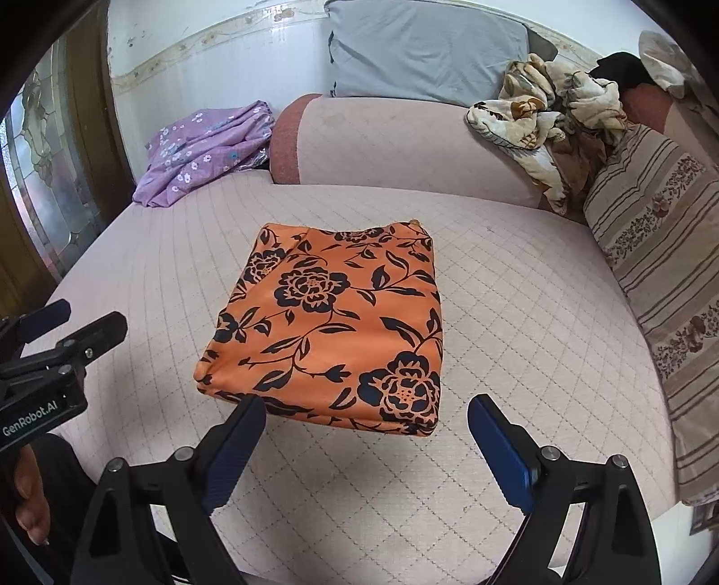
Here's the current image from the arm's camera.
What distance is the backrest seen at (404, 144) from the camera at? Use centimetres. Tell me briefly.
Approximately 54.4 cm.
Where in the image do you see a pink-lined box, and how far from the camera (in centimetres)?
I'd need a view that shows the pink-lined box, and this one doesn't.
